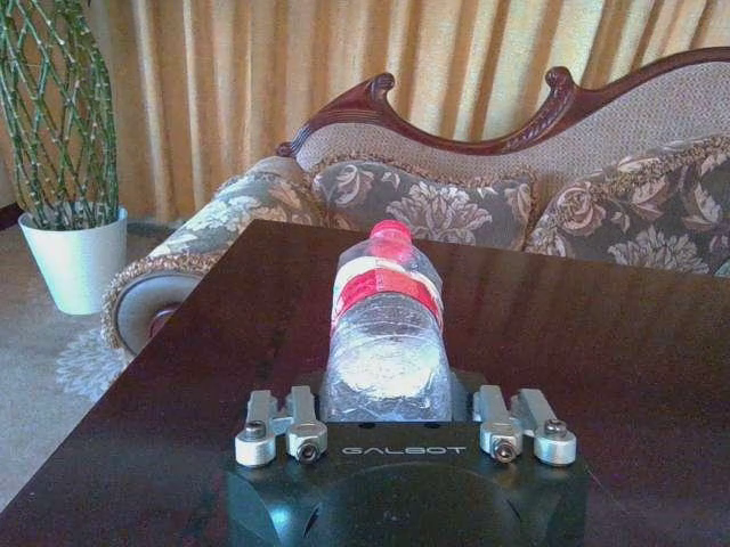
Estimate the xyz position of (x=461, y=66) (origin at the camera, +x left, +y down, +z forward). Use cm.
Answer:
(-40.4, -90.7, 191.6)

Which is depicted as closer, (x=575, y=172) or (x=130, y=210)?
(x=575, y=172)

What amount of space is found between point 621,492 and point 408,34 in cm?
200.6

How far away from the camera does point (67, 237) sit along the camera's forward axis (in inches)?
58.03

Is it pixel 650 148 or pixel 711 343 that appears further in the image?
pixel 650 148

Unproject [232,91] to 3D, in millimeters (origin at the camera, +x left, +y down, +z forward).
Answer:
(611, -847, 2030)

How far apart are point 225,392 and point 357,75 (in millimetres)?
1935

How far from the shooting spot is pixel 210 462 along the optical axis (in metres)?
0.205

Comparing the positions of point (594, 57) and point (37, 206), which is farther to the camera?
point (594, 57)

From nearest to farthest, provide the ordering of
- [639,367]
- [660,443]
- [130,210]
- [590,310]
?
1. [660,443]
2. [639,367]
3. [590,310]
4. [130,210]

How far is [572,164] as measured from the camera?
147.9 centimetres

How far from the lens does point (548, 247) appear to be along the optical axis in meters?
1.345

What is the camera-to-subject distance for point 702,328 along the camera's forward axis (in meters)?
0.352

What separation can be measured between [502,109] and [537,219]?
804mm

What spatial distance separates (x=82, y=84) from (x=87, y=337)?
32.47 inches

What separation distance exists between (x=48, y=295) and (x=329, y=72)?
4.801ft

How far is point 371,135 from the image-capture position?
1.487 metres

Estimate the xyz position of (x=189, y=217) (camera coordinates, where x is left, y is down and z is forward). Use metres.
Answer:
(0.910, -0.315, 2.306)

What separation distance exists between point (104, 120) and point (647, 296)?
1.677 metres

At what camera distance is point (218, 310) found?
31.1 cm

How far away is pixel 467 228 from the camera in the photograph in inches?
53.32

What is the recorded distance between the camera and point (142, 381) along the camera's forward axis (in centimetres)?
24.5

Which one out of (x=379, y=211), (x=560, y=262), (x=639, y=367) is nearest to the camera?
(x=639, y=367)
